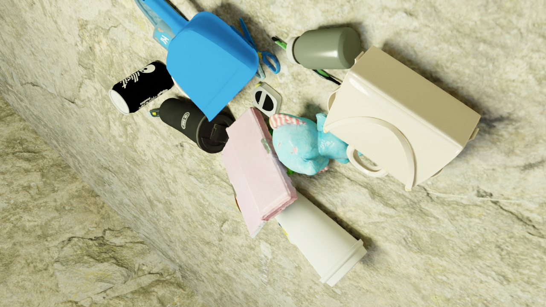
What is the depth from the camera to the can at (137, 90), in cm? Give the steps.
Opposite edges: (113, 104), (167, 71)
Real size across the view ≈ 16.0 cm
Apparent size = √((167 - 113)² + (104 - 71)²) = 63 px
Focal length ≈ 390 px
Depth = focal length · real size / apparent size = 390 · 16.0 / 63 = 99.0 cm
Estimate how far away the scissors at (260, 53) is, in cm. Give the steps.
Opposite edges: (233, 25), (260, 78)
Real size across the view ≈ 11.3 cm
Apparent size = √((260 - 233)² + (78 - 25)²) = 59 px
Depth = focal length · real size / apparent size = 390 · 11.3 / 59 = 74.7 cm
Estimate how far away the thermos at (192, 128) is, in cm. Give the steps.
Opposite edges: (159, 114), (228, 137)
Real size across the view ≈ 18.3 cm
Apparent size = √((228 - 159)² + (137 - 114)²) = 73 px
Depth = focal length · real size / apparent size = 390 · 18.3 / 73 = 97.8 cm
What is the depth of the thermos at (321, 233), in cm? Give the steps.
Opposite edges: (286, 206), (350, 269)
Real size across the view ≈ 20.6 cm
Apparent size = √((350 - 286)² + (269 - 206)²) = 90 px
Depth = focal length · real size / apparent size = 390 · 20.6 / 90 = 89.3 cm
